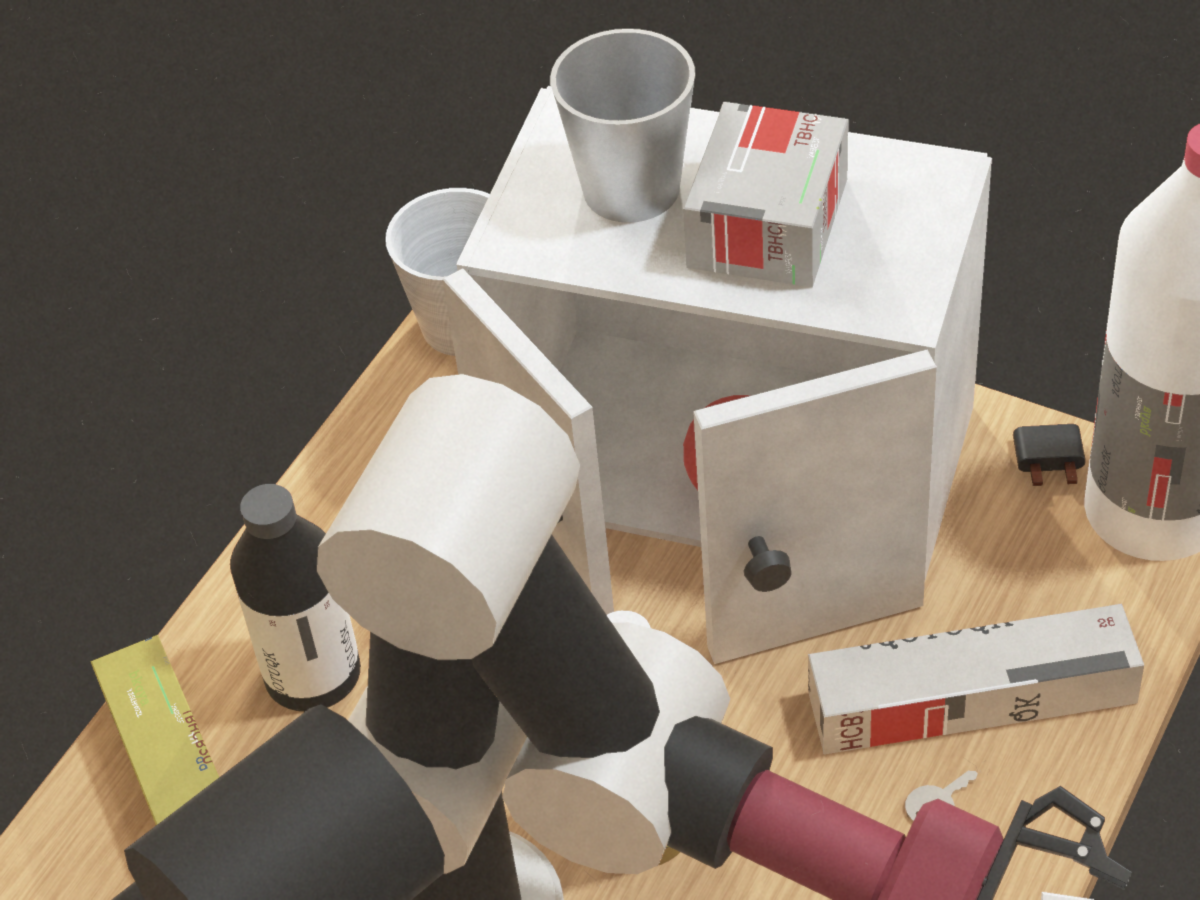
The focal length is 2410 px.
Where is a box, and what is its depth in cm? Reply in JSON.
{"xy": [766, 194], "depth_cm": 135.0}
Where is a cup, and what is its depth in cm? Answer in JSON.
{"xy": [619, 89], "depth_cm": 141.4}
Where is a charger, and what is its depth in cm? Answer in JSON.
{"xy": [1049, 450], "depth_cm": 154.7}
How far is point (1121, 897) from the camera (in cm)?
234.9
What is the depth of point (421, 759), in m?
1.160
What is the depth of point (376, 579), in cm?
102.5
